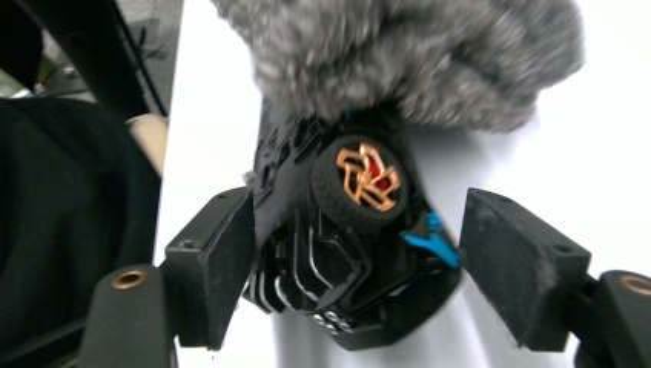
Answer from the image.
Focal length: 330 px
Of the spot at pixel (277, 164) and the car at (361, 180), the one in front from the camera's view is the car at (361, 180).
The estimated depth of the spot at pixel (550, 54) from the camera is 4.4 in.
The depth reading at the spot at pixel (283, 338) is 4.7 in.
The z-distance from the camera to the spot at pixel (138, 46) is 46.6 in.
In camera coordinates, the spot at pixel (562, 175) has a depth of 5.6 in.
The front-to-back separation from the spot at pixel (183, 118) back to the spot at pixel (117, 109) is 10.4 in.
